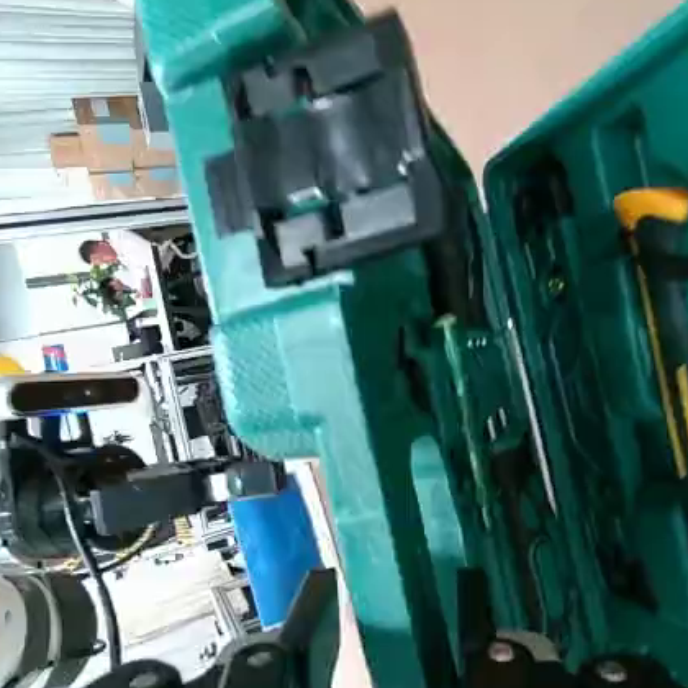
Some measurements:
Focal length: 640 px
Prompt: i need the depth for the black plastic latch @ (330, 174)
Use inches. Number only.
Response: 4.7

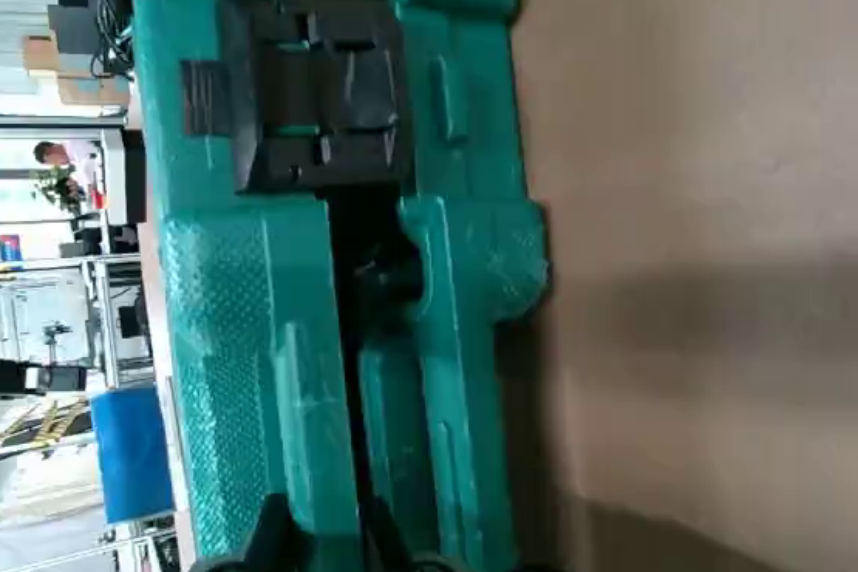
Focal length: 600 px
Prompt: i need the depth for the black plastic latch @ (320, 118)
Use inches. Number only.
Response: 5.4

